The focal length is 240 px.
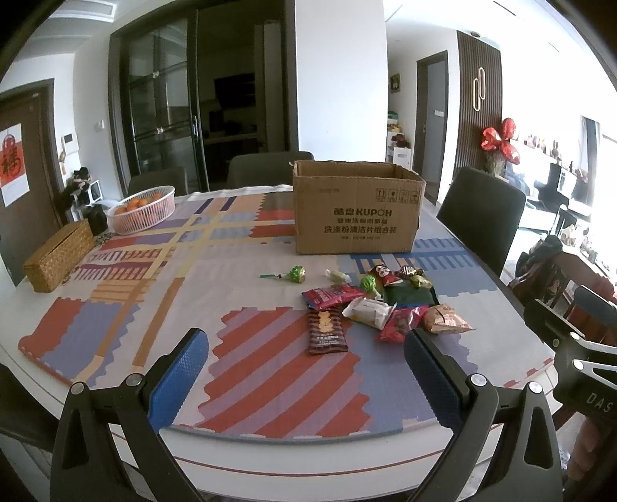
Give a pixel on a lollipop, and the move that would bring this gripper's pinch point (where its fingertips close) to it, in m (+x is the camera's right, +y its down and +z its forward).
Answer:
(295, 274), offset (-0.016, -0.016, 0.241)

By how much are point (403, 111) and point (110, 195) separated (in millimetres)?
4309

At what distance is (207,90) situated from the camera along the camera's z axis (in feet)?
7.00

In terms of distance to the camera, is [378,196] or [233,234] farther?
[233,234]

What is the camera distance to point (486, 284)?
0.35 m

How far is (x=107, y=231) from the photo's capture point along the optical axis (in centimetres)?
62.0

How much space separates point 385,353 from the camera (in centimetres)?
26.4

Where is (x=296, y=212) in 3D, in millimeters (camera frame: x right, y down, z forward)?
(-15, -84, 394)

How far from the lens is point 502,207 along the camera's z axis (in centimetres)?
61.1

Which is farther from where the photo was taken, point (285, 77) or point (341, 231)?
point (285, 77)

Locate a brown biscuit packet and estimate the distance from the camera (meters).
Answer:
(325, 332), 0.286 meters

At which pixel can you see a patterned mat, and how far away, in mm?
(154, 270), 418 mm

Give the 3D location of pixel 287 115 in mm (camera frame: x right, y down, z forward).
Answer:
(-118, -965, 1340)

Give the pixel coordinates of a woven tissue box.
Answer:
[57,257]

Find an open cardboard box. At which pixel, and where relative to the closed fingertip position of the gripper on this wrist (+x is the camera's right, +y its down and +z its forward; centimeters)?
(356, 209), offset (8.7, -12.5, 25.8)

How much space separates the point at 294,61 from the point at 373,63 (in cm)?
51.6

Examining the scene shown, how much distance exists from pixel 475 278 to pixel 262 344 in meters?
0.40

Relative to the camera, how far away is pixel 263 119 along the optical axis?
154.2 centimetres

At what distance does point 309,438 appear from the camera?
0.597 feet

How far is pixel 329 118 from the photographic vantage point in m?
1.33

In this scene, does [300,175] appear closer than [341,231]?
No

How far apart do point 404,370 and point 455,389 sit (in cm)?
21.1
